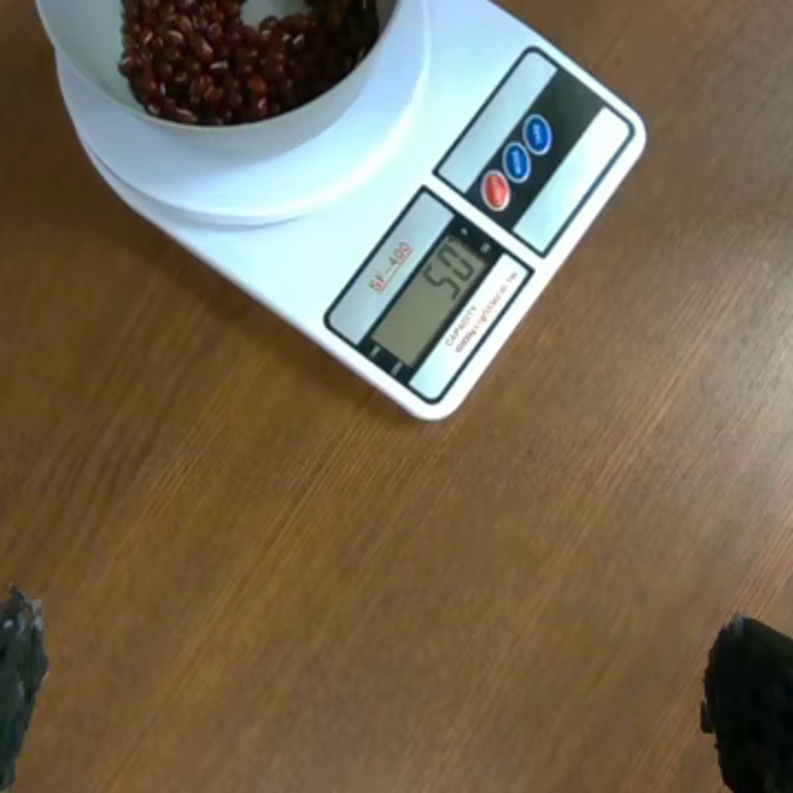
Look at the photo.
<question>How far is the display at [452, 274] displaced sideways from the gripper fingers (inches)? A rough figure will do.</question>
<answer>Approximately 1 in right.</answer>
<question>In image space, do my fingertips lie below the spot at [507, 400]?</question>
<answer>Yes.</answer>
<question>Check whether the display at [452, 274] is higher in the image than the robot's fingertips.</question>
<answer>Yes.</answer>
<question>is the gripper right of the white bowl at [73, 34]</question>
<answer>yes</answer>
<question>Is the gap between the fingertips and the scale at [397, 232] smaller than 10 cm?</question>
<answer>no</answer>
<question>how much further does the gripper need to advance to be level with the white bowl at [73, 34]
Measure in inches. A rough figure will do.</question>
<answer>Looks like 8 in.</answer>
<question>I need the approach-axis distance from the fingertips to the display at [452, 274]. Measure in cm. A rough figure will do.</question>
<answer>About 20 cm.</answer>
